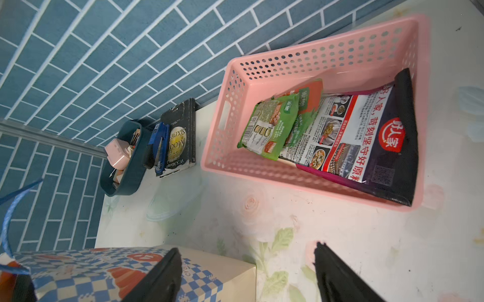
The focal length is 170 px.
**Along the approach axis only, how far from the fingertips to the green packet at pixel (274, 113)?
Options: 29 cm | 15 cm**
29 cm

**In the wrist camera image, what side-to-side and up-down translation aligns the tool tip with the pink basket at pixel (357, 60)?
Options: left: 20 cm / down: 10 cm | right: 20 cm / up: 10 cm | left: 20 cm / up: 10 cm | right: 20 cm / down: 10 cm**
right: 20 cm / up: 10 cm

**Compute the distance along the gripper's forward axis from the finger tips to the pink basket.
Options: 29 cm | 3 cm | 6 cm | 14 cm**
29 cm

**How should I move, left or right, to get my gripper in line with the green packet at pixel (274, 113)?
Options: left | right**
right

